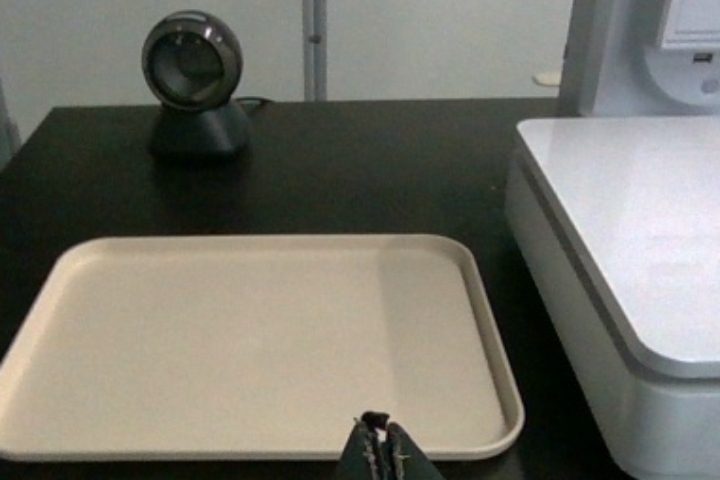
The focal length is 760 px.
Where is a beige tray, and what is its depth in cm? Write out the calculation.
Location: (210, 346)
Edge pixels: (10, 349), (501, 346)
Size in the image = √((501 − 10)² + (349 − 346)²) = 491 px
Real size ≈ 30.1 cm
Distance from the camera = focal length × real size / size in the image = 760 × 30.1 / 491 = 46.6 cm
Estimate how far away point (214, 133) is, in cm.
71.9
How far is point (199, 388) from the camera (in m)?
0.454
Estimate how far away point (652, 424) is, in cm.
34.6
